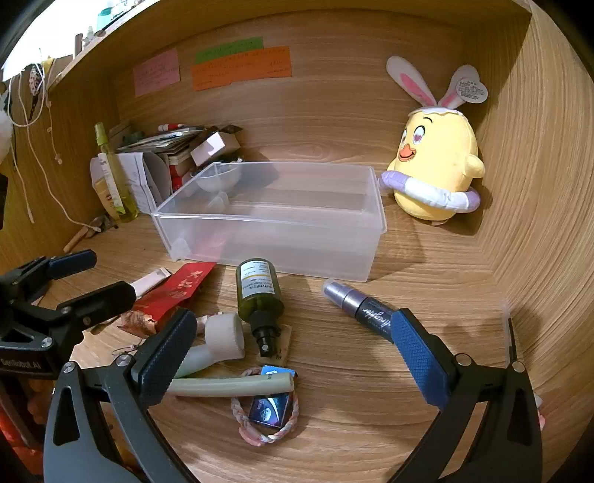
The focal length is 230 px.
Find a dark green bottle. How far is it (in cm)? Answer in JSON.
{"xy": [260, 305], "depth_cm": 18.6}
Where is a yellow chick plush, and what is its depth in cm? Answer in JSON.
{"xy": [434, 168], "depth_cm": 24.2}
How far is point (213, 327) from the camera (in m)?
0.165
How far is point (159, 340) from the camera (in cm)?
7.6
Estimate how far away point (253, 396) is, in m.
0.152
